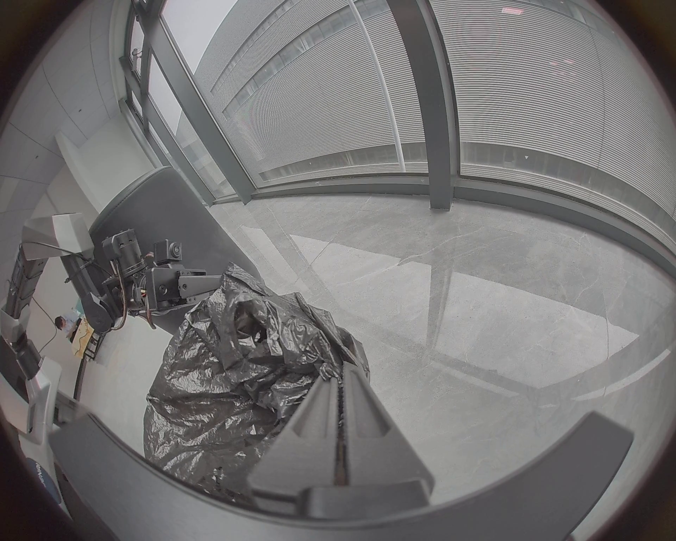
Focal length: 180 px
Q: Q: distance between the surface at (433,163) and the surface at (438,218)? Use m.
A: 0.163 m.
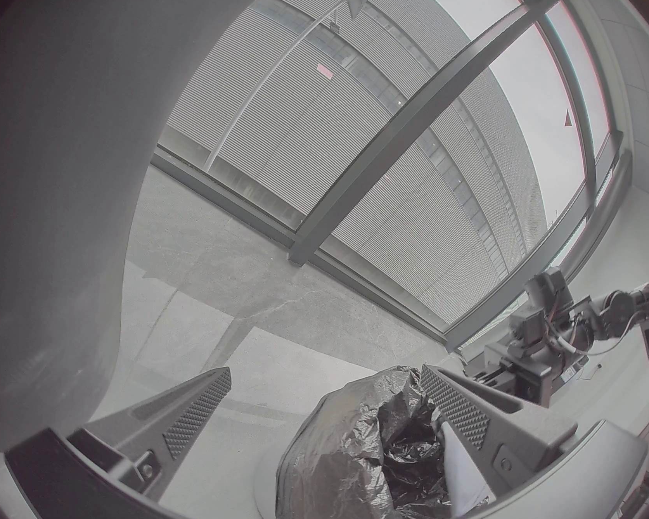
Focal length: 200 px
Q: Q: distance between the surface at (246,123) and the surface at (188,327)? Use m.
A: 0.699 m.
